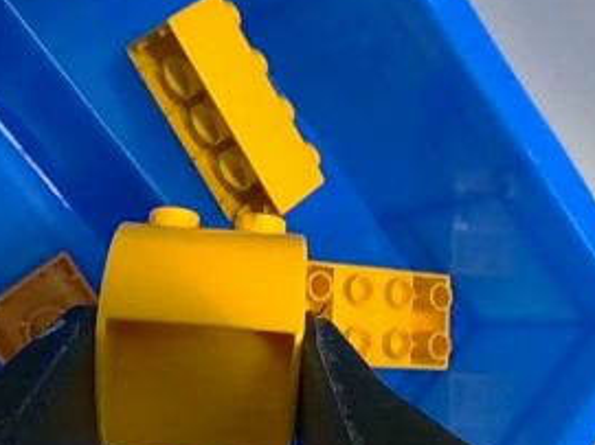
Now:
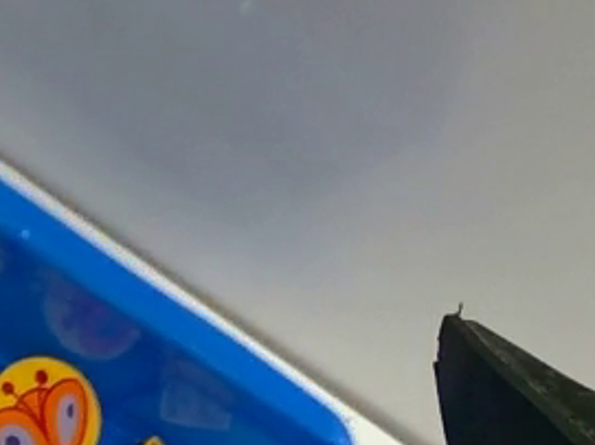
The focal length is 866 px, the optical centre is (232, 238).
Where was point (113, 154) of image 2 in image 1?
out of view
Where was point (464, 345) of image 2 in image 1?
on the gripper
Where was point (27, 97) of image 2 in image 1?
out of view
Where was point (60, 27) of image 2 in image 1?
out of view
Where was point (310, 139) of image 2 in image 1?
out of view
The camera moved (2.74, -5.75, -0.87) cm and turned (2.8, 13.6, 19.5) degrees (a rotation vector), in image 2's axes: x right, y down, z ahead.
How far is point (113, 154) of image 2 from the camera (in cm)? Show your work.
Match in image 1: out of view, so can't triangulate
Depth by eye: about 30.4 cm
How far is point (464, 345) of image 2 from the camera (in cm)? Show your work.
Match in image 1: it moves with the camera, so can't triangulate
Depth by eye: about 13.2 cm
